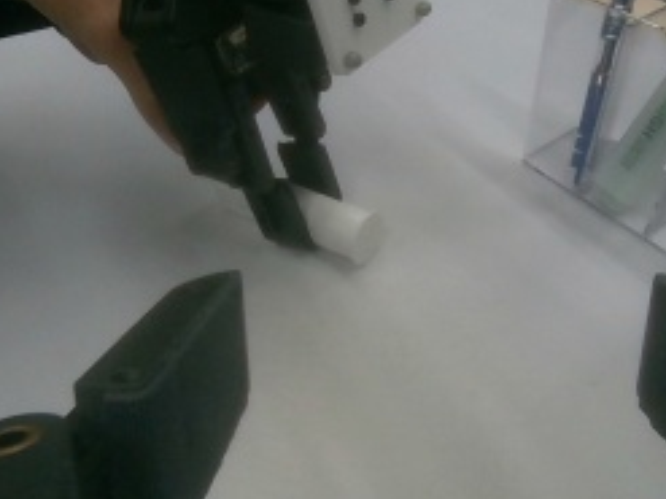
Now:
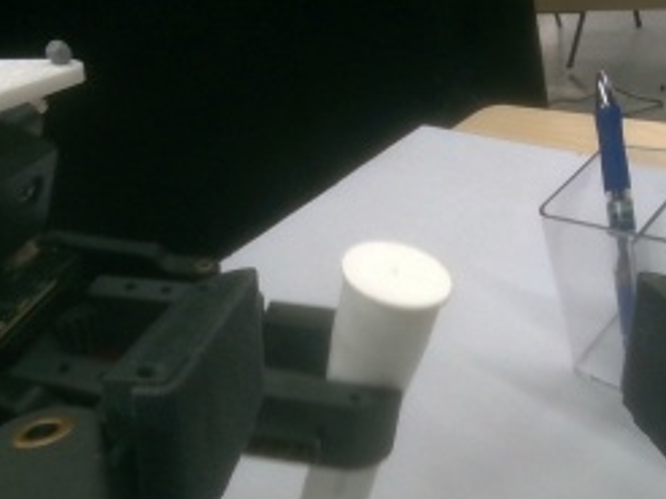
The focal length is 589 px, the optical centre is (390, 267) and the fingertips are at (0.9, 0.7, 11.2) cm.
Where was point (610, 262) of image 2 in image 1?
[591, 65]
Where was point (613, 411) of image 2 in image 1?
[546, 198]
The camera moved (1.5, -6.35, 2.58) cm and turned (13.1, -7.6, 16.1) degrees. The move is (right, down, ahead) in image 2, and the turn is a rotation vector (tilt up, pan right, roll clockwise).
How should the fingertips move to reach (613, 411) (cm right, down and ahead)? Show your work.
Same point in image 1: (546, 198)
Lens distortion: small
With the camera's turn undone = (546, 198) rotated by (-13.1, 7.6, -16.1) degrees = (623, 278)
Disparity in y = 278 - 411 = -133 px
Pixels from centre = 278 - 267 = 11 px
Depth = (focal length * move down - pixels from centre * move ahead) / disparity = (589 * (-6.35) - 11 * 2.58) / (-133) = (-3740.15 - 28.38) / (-133) = -3768.53 / (-133) = 28.3 cm
Right of the camera = (x - centre x) * depth / focal length = (613 - 390) * 28.3 / 589 = 10.7 cm
Down from the camera = (y - centre y) * depth / focal length = (411 - 267) * 28.3 / 589 = 6.9 cm
From the fingertips = (right, down, depth) - fingertips = (10.7, 6.9, 28.3) - (0.9, 0.7, 11.2) = (9.8, 6.2, 17.1) cm
Between the fingers? no
